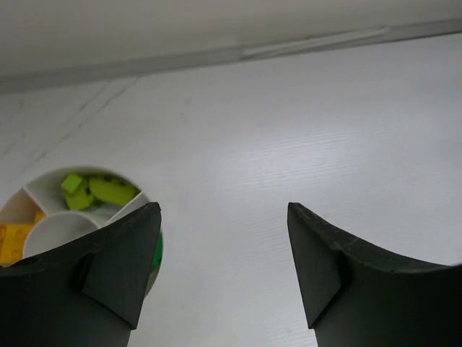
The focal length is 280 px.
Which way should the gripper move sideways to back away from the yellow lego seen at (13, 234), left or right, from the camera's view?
Right.
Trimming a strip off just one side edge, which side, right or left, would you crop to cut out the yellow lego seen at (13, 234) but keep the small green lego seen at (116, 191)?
Left.
